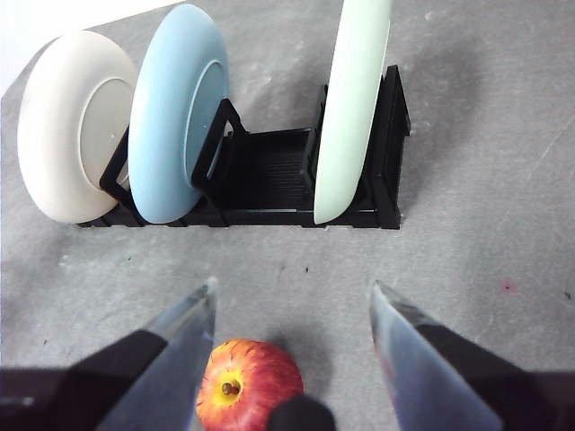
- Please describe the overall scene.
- A black rack holding white, light blue and pale green plates rests on a grey surface. A red and yellow fruit resembling an apple lies in front of it, near the blurred fingers of a gripper at the bottom of the view.
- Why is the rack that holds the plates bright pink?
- The rack is black, not pink.
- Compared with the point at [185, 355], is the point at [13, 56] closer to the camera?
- No
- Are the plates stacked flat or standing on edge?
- The plates are standing on edge.
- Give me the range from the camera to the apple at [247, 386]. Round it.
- Approx. 0.26 m
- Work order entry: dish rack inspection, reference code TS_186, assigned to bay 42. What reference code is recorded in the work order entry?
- The recorded reference code is TS_186.
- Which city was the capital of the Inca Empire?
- Cusco was the capital of the Inca Empire.
